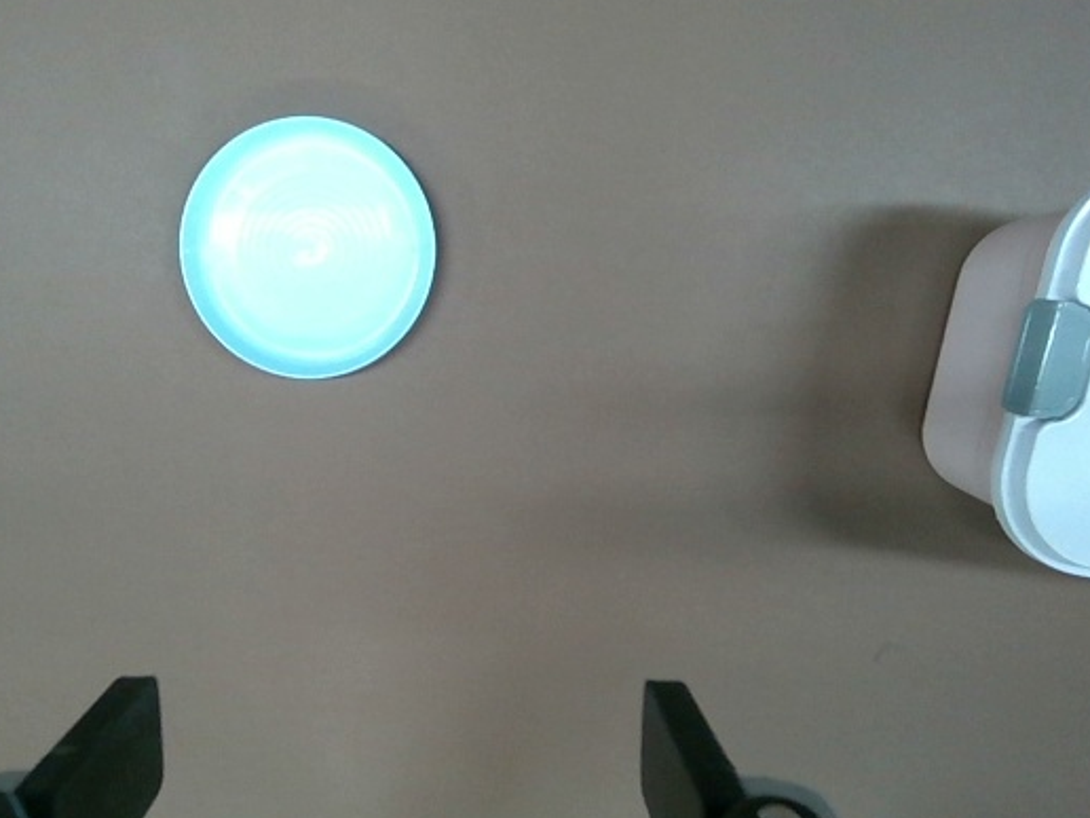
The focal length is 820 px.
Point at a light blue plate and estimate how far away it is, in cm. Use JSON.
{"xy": [311, 252], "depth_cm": 59.8}
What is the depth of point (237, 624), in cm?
65.1
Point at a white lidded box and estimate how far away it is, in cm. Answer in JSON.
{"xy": [1080, 474], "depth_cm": 45.6}
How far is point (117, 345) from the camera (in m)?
0.619
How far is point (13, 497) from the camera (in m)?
0.641
